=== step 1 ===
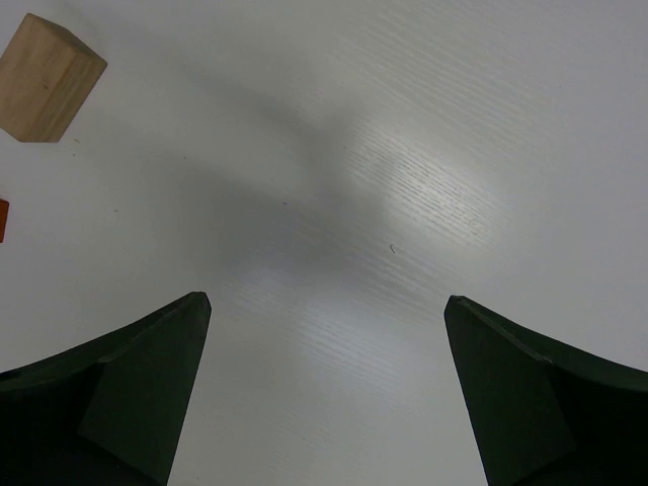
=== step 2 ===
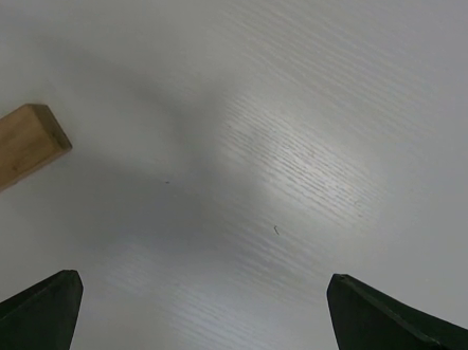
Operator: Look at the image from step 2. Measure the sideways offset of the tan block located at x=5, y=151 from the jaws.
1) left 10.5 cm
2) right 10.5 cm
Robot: 1
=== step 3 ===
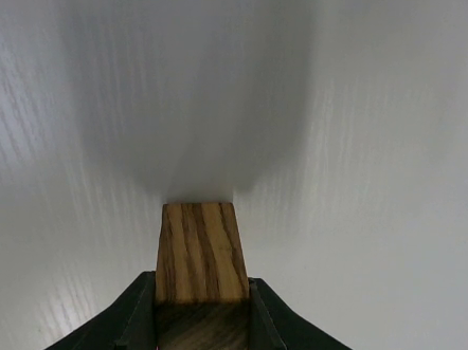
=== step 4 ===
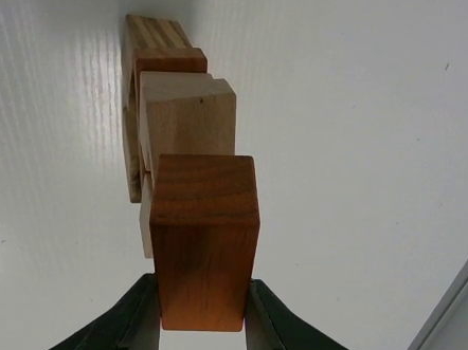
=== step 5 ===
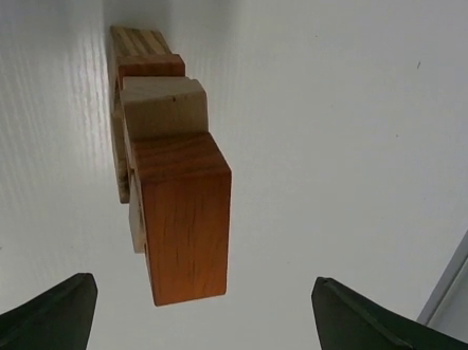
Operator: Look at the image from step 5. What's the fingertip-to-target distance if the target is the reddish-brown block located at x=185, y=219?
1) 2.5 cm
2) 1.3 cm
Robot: 1
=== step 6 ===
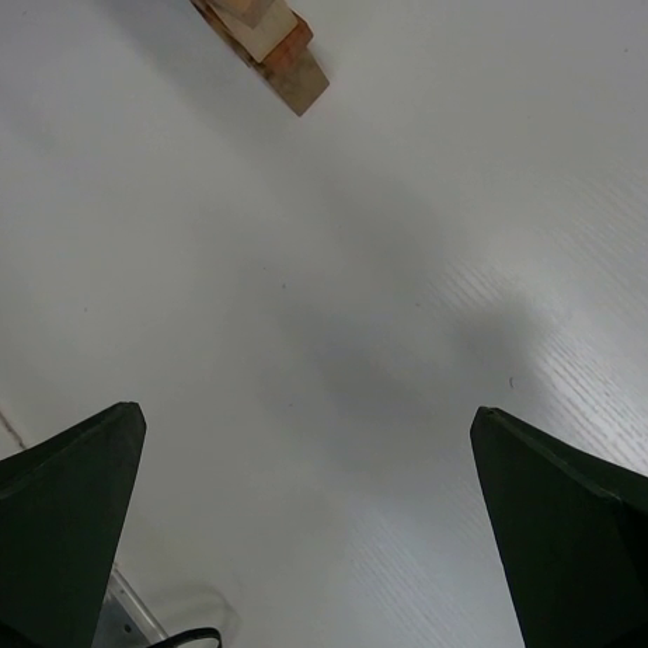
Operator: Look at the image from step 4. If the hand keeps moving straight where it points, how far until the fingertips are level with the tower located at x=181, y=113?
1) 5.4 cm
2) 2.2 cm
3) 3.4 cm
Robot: 3
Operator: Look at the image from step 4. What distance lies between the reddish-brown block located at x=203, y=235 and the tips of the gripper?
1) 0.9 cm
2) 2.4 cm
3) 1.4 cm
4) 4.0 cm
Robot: 4
